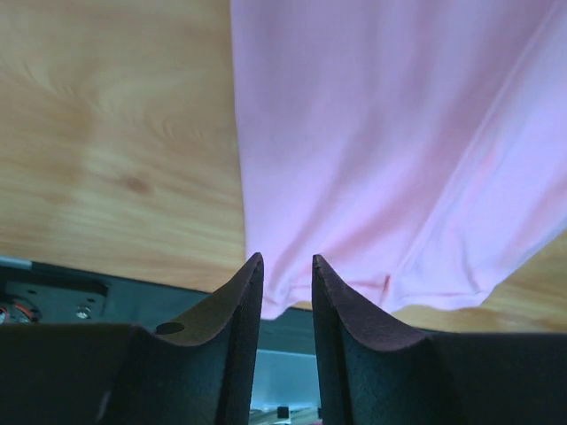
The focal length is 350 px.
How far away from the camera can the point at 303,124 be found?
0.157 meters

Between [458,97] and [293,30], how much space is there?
0.078 m

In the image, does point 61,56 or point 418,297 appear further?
point 418,297

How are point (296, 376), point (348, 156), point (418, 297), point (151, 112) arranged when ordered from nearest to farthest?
point (151, 112), point (348, 156), point (418, 297), point (296, 376)

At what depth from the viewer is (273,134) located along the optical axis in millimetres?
161

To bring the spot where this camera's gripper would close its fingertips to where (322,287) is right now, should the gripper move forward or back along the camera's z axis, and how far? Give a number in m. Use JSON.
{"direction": "back", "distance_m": 0.043}

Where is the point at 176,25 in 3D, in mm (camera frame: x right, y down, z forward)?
(-40, -67, 120)

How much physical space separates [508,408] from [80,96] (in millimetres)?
167

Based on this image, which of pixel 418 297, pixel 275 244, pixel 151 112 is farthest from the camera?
pixel 418 297

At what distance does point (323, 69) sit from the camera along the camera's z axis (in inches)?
5.34

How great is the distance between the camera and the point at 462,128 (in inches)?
6.43

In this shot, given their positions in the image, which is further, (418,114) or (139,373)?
(418,114)

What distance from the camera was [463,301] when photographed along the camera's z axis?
1.036ft

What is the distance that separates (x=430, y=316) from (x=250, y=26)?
0.346 meters

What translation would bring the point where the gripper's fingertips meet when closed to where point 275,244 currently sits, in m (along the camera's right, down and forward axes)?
(-0.009, 0.000, 0.087)

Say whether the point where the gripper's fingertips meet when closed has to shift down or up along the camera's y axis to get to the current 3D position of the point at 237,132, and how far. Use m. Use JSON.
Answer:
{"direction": "up", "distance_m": 0.059}

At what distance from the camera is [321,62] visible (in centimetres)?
13.3

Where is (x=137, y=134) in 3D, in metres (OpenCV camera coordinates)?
(-0.070, -0.037, 0.158)

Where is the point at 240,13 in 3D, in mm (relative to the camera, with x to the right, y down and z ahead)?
(-17, -69, 118)

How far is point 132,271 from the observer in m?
0.262

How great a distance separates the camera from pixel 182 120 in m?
0.153

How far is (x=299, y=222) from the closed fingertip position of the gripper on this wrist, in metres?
0.069

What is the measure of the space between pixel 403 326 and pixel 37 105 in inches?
6.45

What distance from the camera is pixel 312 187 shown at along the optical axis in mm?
190

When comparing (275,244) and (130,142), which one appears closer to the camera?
(130,142)

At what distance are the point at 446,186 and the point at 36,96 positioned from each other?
20.5 centimetres

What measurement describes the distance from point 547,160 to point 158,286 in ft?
0.914
